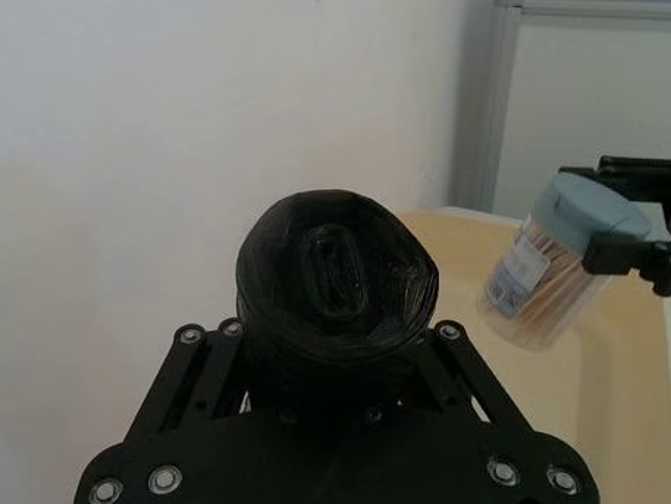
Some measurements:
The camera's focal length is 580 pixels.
1. How far off is the roll at pixel <338, 282> from whoever took this picture? Report lengths in inches. Reply in plain English.
Somewhere near 5.3 inches.
2. What's the 3D distance the roll at pixel <338, 282> to the surface at <68, 362>? Report lengths in inches. Reply in plain English.
About 7.7 inches.
3. Estimate the camera's range to the surface at <284, 212>. Report lengths in inches. Reply in plain English.
5.6 inches from the camera.
4. Verify: the surface at <332, 147> has smaller depth from the camera than the surface at <273, 249>.
nope
5. Which is farther from the spot the photo was taken from, the surface at <413, 138> or the surface at <347, 487>? Reply in plain English.
The surface at <413, 138> is the more distant one.
6. Which is nearer in depth, the surface at <68, 362> or the surface at <586, 84>? Reply in plain English.
The surface at <68, 362>.
7. Find the distance between the surface at <332, 147> and the surface at <586, 84>. Report lengths in inches. Reply in plain English.
~20.4 inches
